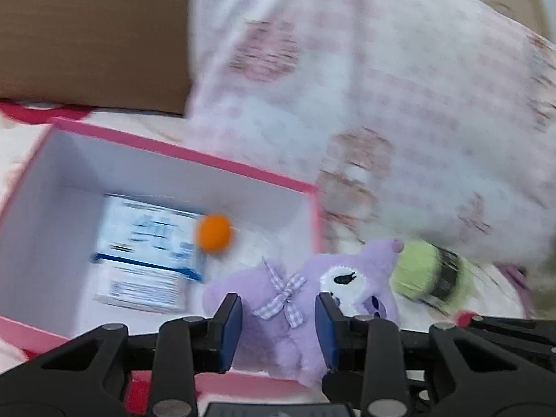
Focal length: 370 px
Operator: If the pink checked pillow at (371, 76) were pushed a little toward the left edge of the frame, would it get farther from the centre?
Robot: No.
Operator: If you stood beside the camera facing the same way as the lens, which side is the green yarn ball at (428, 276) on, left or right?
Robot: Right.
Operator: Going to the orange ball at (215, 232) after the green yarn ball at (428, 276), would the gripper head left or right?
Robot: Left.
